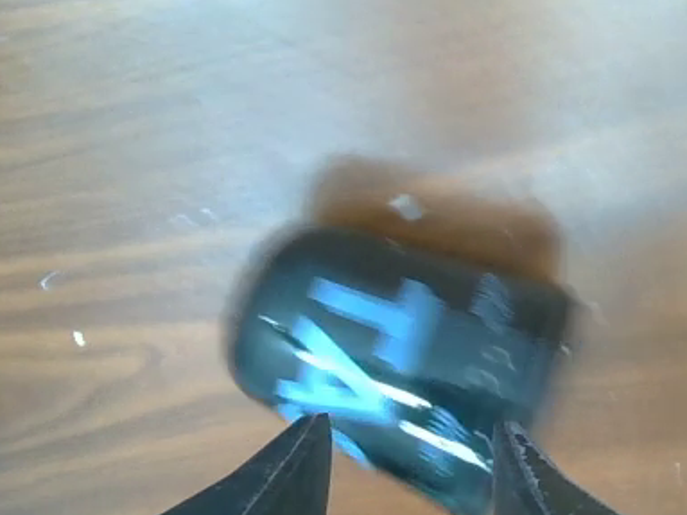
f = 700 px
What is the direct line distance between the spot at pixel 140,424 and the spot at pixel 88,379, in centimetres? Round it. Spell it out. three centimetres
How much farther from the camera is the spot at pixel 140,424 than the spot at pixel 655,15, in centimetres? Round it. Spell it out. ten centimetres
When you look at this photo, can you tell me which of the two, the spot at pixel 461,228 or the spot at pixel 88,379, is positioned farther away from the camera that took it? the spot at pixel 88,379
Depth to the spot at pixel 244,115, please. I need it in centimetres. Round it. Spell it out. twenty-six centimetres
How far does the spot at pixel 117,36 sit from the spot at pixel 244,115, in centimetres? Round it. Spell it out. five centimetres
Let me know the depth of the spot at pixel 65,201. I need it in centimetres. Round it. Spell it out. twenty-eight centimetres
What's the range from the camera to the spot at pixel 117,36, in centimetres? Round it. Spell it out. twenty-six centimetres
